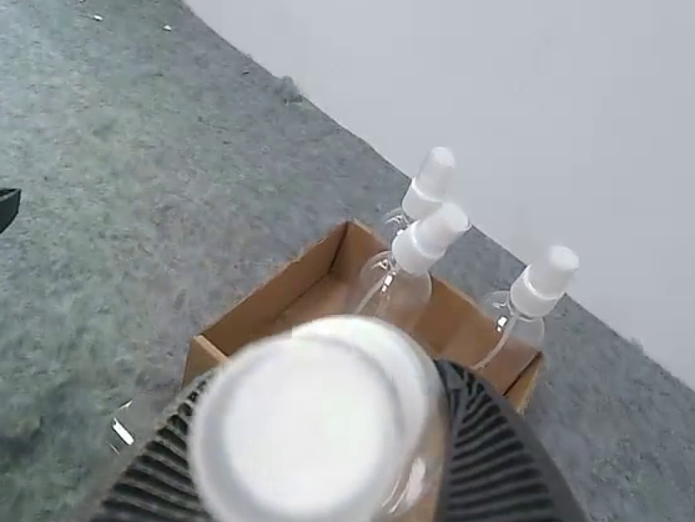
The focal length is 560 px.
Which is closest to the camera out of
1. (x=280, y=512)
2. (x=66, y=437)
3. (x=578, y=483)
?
(x=280, y=512)

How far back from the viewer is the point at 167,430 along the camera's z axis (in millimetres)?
99

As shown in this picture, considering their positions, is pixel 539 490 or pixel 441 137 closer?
pixel 539 490

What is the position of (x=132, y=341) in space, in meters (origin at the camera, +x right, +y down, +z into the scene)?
(-0.139, 0.052, 0.370)

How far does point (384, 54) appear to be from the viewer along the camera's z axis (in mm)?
601

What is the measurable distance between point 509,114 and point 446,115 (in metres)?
0.073

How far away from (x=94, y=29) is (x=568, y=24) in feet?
1.629

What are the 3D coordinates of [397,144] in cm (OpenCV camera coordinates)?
(5.8, -13.5, 64.7)

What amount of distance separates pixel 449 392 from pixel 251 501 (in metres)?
0.044

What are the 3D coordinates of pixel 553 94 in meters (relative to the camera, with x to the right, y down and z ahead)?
(0.187, -0.151, 0.506)

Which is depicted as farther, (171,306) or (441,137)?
(441,137)

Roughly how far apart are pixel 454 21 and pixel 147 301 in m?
0.378

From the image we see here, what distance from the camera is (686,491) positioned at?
1.490ft

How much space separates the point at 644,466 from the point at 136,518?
1.574ft

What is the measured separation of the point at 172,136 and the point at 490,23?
0.317m

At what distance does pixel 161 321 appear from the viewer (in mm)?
390

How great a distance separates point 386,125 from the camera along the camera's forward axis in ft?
2.115

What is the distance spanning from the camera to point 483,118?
1.849ft

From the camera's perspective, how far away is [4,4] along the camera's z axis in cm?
61.3

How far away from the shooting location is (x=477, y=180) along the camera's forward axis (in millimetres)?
605

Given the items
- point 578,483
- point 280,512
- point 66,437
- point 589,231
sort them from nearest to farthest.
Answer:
point 280,512 < point 66,437 < point 578,483 < point 589,231

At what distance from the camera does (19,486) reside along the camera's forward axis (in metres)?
0.293
